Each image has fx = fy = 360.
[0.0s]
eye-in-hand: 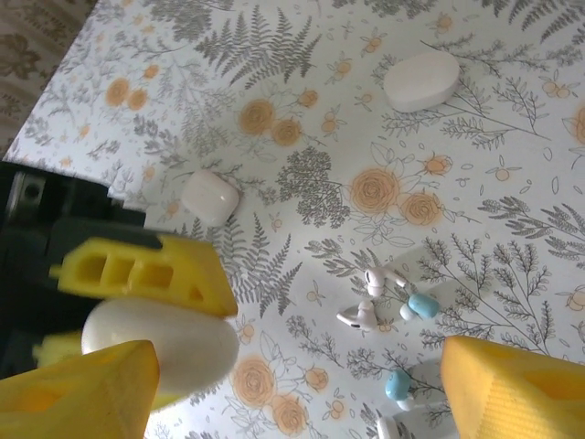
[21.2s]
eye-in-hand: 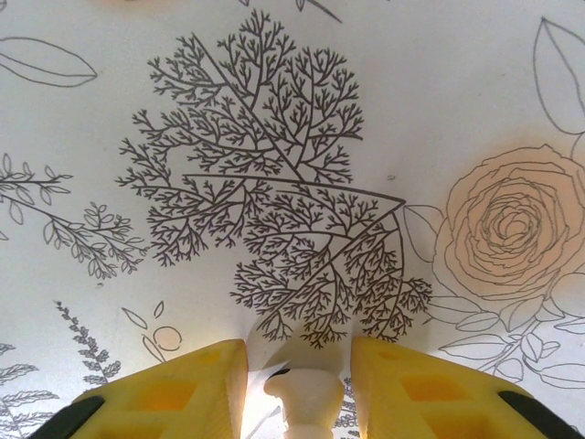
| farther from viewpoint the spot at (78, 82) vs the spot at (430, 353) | the spot at (430, 353) |
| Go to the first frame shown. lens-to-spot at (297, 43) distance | 37 cm |
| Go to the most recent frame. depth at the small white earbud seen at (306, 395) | 9 cm |
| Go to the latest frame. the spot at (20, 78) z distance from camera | 7 cm |
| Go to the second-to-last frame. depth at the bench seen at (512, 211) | 26 cm |
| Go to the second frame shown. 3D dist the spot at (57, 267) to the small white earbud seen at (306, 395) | 7 cm |
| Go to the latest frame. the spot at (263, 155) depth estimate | 8 cm |
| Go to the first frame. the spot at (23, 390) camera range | 7 cm |
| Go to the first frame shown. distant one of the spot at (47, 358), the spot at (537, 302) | the spot at (537, 302) |
